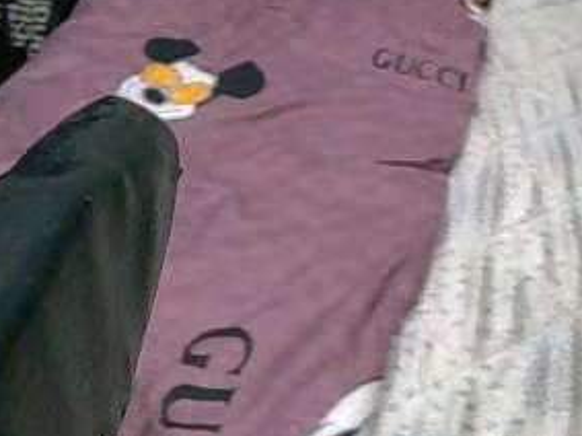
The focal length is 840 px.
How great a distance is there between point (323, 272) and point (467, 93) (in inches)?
10.80

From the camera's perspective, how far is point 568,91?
80.5cm

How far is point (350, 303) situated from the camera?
0.578m

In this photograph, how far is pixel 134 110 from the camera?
0.093 metres

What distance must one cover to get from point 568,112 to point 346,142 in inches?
9.13

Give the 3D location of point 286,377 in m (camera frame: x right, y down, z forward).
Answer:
(-0.001, 0.096, 0.533)

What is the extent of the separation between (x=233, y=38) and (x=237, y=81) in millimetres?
75

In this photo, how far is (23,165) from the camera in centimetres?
8.1

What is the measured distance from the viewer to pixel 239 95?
2.518 ft

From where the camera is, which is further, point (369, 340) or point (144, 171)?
point (369, 340)

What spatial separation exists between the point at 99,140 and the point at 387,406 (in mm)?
478

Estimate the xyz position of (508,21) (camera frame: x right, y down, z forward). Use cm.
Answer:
(24.5, -22.1, 90.8)

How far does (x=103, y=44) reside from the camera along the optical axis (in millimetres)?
835

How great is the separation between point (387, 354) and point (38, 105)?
0.396m

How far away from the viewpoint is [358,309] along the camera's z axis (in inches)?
22.56

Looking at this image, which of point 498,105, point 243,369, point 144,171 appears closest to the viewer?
point 144,171

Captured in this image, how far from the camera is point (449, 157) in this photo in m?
0.710

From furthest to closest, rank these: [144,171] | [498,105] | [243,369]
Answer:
1. [498,105]
2. [243,369]
3. [144,171]

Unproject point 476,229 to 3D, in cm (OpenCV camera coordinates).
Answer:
(14.7, 0.9, 65.9)

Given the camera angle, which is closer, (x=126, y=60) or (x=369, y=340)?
(x=369, y=340)

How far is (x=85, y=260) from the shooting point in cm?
7.4

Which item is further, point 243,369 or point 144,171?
point 243,369

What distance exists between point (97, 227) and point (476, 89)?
2.444ft
